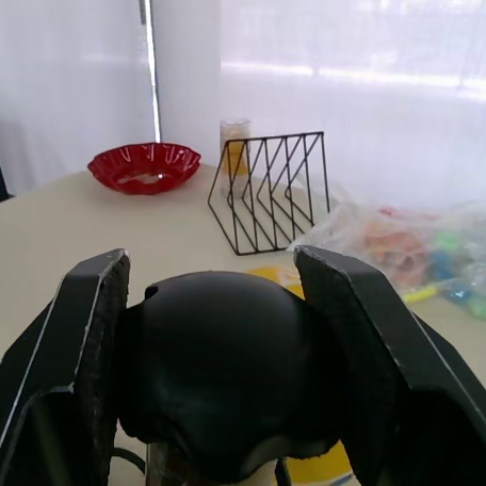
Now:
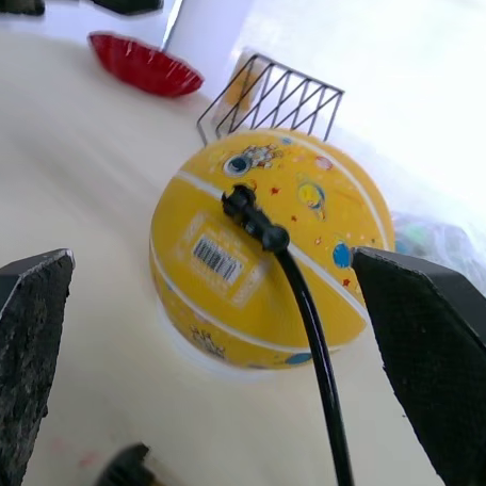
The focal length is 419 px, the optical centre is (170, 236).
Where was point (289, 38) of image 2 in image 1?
[260, 87]
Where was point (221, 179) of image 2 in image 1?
hidden
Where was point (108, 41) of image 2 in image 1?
[107, 159]
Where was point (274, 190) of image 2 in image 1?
hidden
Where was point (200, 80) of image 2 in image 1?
[198, 156]
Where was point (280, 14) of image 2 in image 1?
[243, 69]
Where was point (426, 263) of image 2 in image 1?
on the gripper
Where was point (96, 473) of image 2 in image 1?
out of view
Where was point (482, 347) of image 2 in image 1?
on the gripper
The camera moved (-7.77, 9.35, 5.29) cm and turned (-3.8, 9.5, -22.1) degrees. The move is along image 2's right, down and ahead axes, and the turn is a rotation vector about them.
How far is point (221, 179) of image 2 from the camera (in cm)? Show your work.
In image 1: hidden, so can't triangulate
Depth ≈ 25.3 cm
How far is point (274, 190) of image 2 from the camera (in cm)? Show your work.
In image 1: hidden, so can't triangulate
Depth ≈ 24.0 cm
